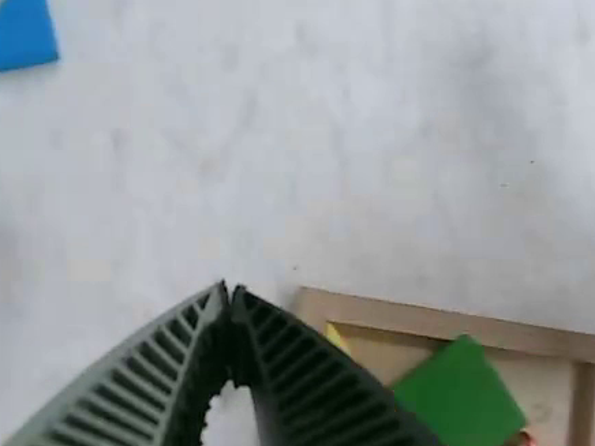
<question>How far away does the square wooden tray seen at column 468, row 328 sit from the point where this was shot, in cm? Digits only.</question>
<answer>21.7</answer>
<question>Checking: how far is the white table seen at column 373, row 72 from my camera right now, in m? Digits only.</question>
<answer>0.228</answer>
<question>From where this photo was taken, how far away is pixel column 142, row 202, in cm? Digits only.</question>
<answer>20.4</answer>
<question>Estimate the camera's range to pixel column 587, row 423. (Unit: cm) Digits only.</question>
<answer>22.5</answer>
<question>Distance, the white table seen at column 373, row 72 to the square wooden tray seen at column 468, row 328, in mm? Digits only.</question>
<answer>97</answer>
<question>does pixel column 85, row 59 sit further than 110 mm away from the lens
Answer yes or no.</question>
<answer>Yes.</answer>
